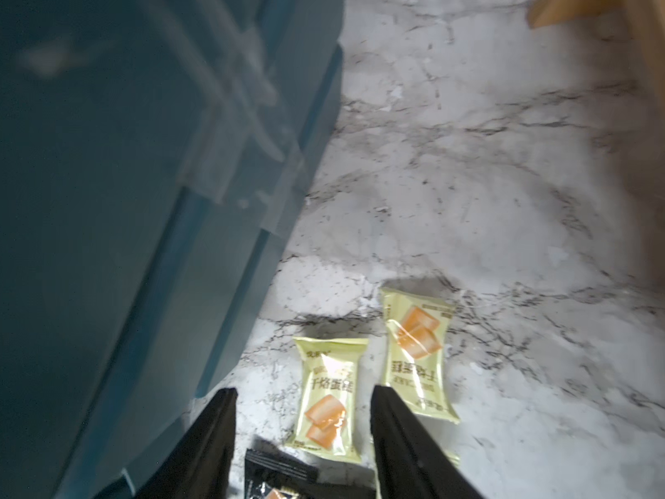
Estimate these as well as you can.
How far left or right should I steer the arm to line up with the pale yellow cookie packet at (324, 427), in millimeters? Roughly is fine.
=> right: 18
Distance from the jaw tips to the pale yellow cookie packet at (324, 427) along the approach axis, in millimeters? Roughly is fine. Number only.
=> 60
